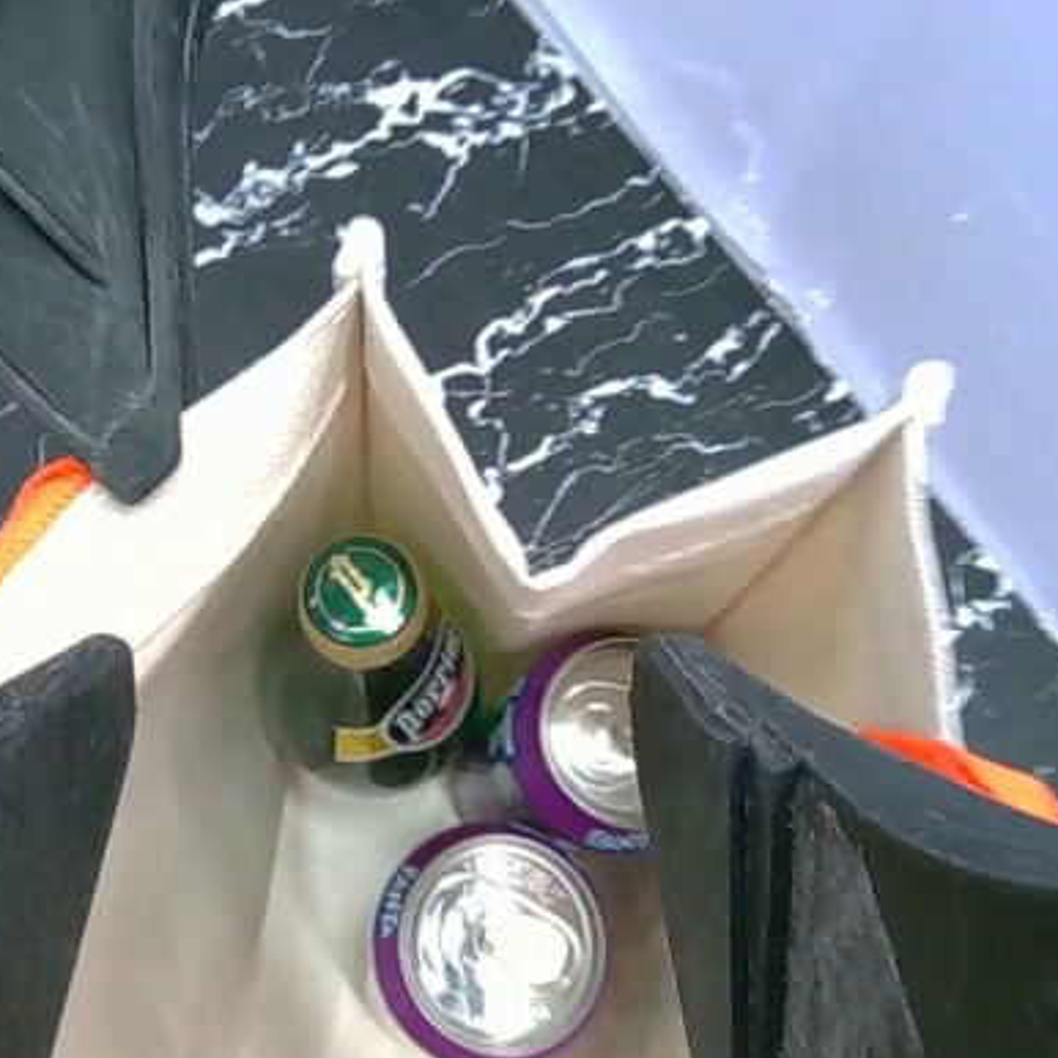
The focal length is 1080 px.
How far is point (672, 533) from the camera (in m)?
0.185
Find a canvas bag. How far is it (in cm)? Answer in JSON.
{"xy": [267, 851], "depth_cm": 37.7}
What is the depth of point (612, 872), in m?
0.336
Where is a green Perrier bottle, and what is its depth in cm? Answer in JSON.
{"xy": [401, 719], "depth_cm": 28.5}
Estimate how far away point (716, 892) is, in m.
0.112
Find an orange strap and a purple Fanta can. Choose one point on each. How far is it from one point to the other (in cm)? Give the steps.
Orange strap: pixel (53, 486), depth ~ 18.5 cm
Purple Fanta can: pixel (486, 966), depth ~ 28.0 cm
Difference across the image ~ 14.4 cm
Depth difference = 28.0 - 18.5 = 9.5 cm
Straight-line distance = sqrt(difference across the image**2 + depth difference**2) = sqrt(14.4**2 + 9.5**2) = 17.3 cm
